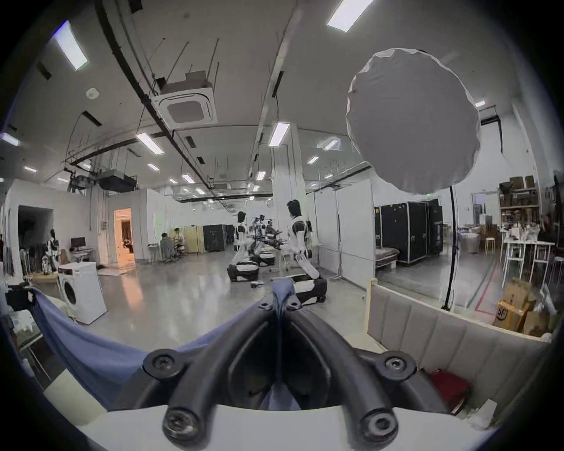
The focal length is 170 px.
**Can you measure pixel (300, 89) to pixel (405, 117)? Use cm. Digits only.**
479.3

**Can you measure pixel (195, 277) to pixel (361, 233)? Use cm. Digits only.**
404.5

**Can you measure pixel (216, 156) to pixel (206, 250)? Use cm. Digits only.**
476.4

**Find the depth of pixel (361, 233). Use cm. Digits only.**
248.1

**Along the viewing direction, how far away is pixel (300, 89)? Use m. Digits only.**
3.864

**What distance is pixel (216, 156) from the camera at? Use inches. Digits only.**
304.4

